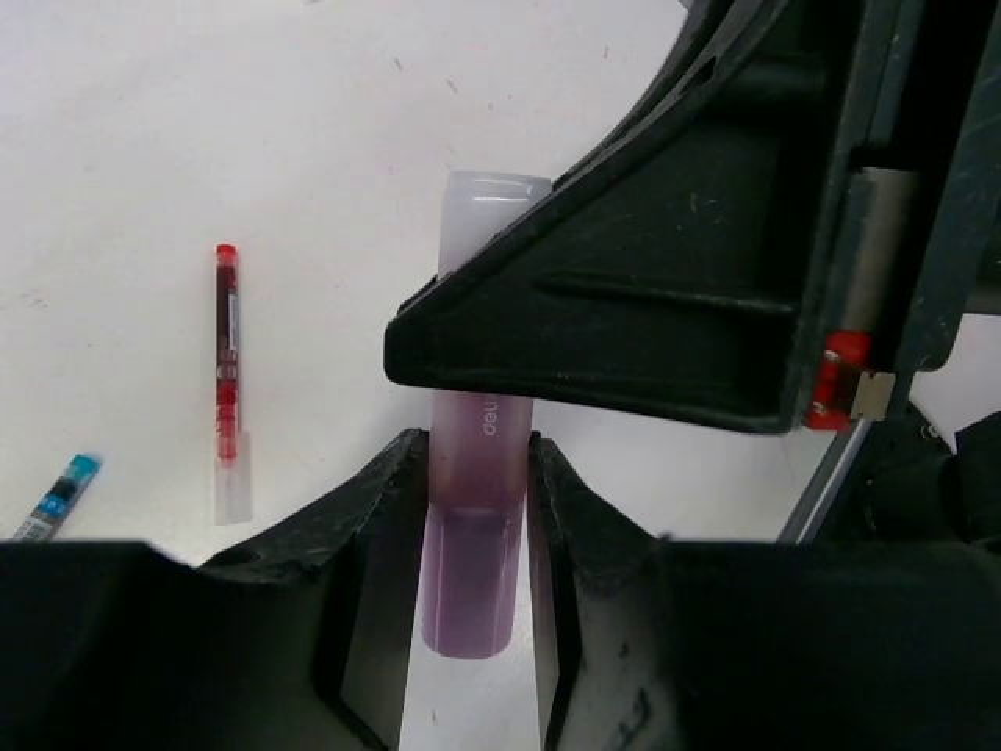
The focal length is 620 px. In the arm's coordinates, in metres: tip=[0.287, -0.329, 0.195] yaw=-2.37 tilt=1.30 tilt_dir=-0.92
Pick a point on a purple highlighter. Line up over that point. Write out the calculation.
Purple highlighter: pixel (477, 470)
Going straight down, the gripper lands at: (475, 449)
Gap right in the picture ≈ 0.001 m
Gap up in the picture ≈ -0.005 m
Picture right, in the arm's axes = (cos(yaw), sin(yaw)) = (cos(-2.37), sin(-2.37)) = (-0.717, -0.697)
Picture up, in the arm's axes = (-sin(yaw), cos(yaw)) = (0.697, -0.717)
Move = gap right × picture right + gap up × picture up = 0.001 × (-0.717, -0.697) + (-0.005) × (0.697, -0.717) = (-0.004, 0.003) m
New position = tip + move = (0.287, -0.329) + (-0.004, 0.003) = (0.283, -0.326) m
Length of the move = √((-0.004)² + 0.003²) = 0.005 m
Lined up to begin with (within 0.02 m)? 0.005 < 0.02, so yes
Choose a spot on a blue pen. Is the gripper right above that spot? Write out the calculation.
Blue pen: pixel (53, 507)
Going straight down, the gripper lands at: (475, 449)
Gap right in the picture ≈ -0.122 m
Gap up in the picture ≈ 0.004 m
Picture right, in the arm's axes = (cos(yaw), sin(yaw)) = (cos(-2.37), sin(-2.37)) = (-0.717, -0.697)
Picture up, in the arm's axes = (-sin(yaw), cos(yaw)) = (0.697, -0.717)
Move = gap right × picture right + gap up × picture up = -0.122 × (-0.717, -0.697) + 0.004 × (0.697, -0.717) = (0.090, 0.082) m
New position = tip + move = (0.287, -0.329) + (0.090, 0.082) = (0.377, -0.247) m
Length of the move = √(0.090² + 0.082²) = 0.122 m
Lined up (within 0.02 m)? 0.122 ≥ 0.02, so no
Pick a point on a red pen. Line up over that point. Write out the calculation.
Red pen: pixel (235, 509)
Going straight down, the gripper lands at: (475, 449)
Gap right in the picture ≈ -0.052 m
Gap up in the picture ≈ 0.011 m (measured parallel to the ground, though from here the point appears below the landing spot)
Picture right, in the arm's axes = (cos(yaw), sin(yaw)) = (cos(-2.37), sin(-2.37)) = (-0.717, -0.697)
Picture up, in the arm's axes = (-sin(yaw), cos(yaw)) = (0.697, -0.717)
Move = gap right × picture right + gap up × picture up = -0.052 × (-0.717, -0.697) + 0.011 × (0.697, -0.717) = (0.045, 0.028) m
New position = tip + move = (0.287, -0.329) + (0.045, 0.028) = (0.332, -0.301) m
Length of the move = √(0.045² + 0.028²) = 0.053 m
Lined up to begin with (within 0.02 m)? 0.053 ≥ 0.02, so no
